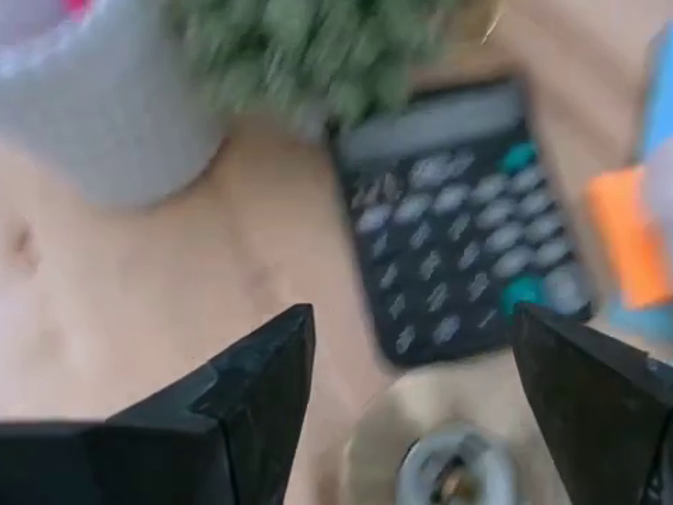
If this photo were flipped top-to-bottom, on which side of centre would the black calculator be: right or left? right
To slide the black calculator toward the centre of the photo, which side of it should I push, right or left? right
